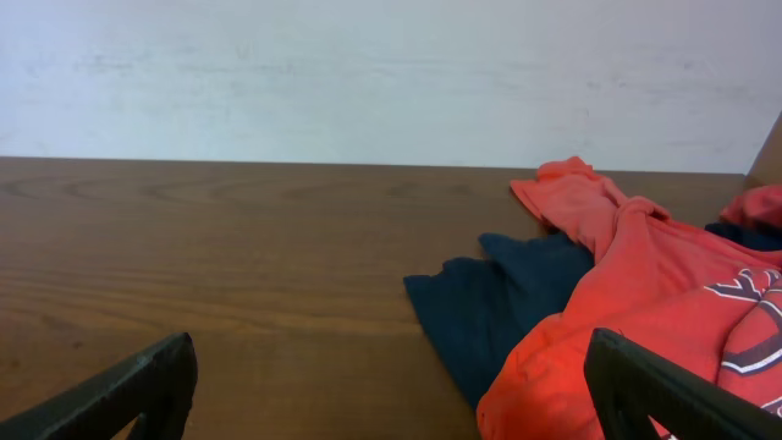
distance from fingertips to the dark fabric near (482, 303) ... 0.249 meters
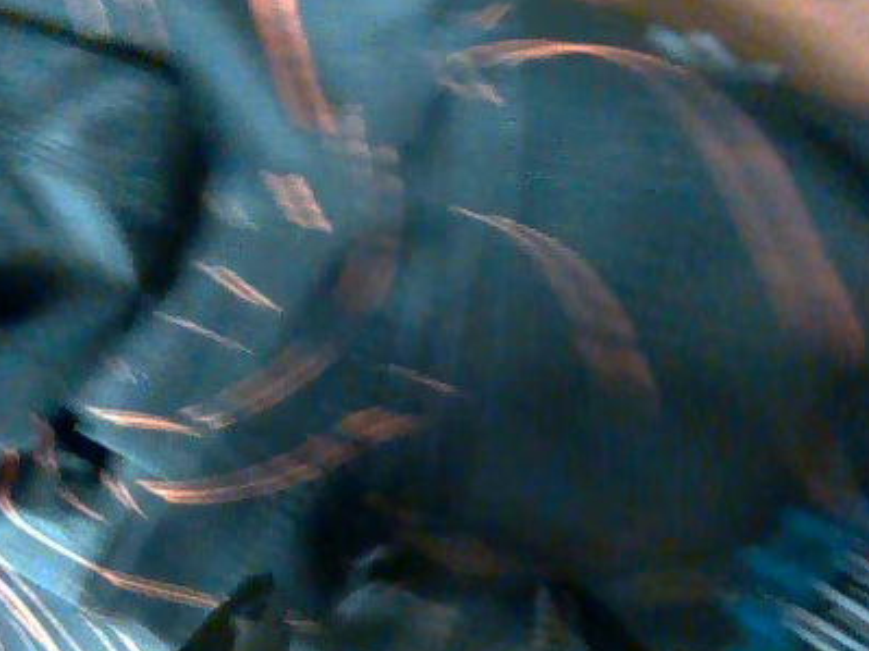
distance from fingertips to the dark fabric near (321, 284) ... 0.049 meters
